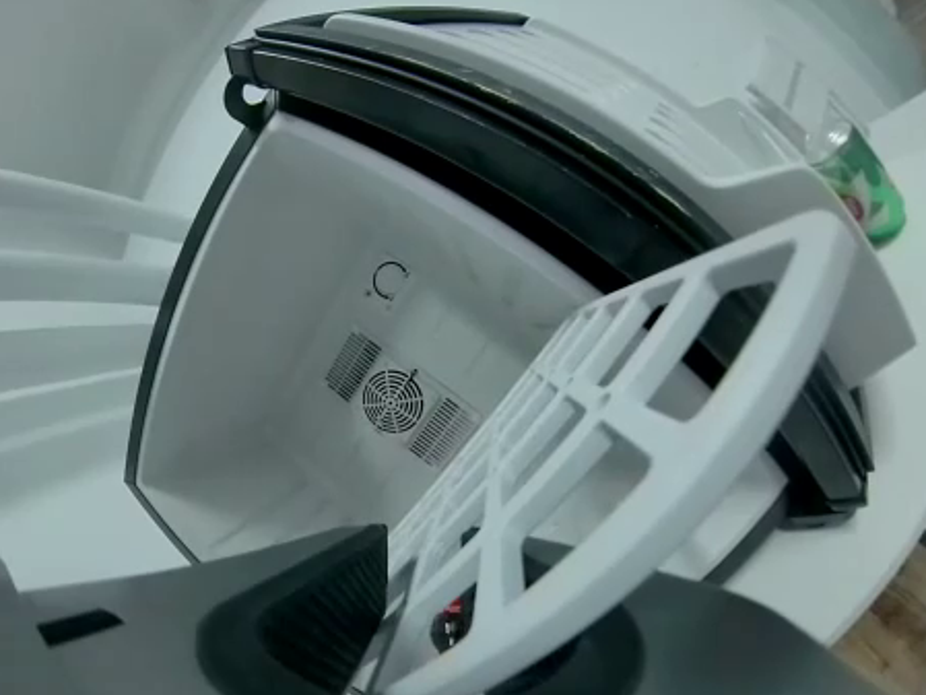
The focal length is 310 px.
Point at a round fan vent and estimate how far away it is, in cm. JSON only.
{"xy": [392, 399], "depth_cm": 39.1}
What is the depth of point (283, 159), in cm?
18.9
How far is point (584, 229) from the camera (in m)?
0.112
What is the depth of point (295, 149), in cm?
18.2
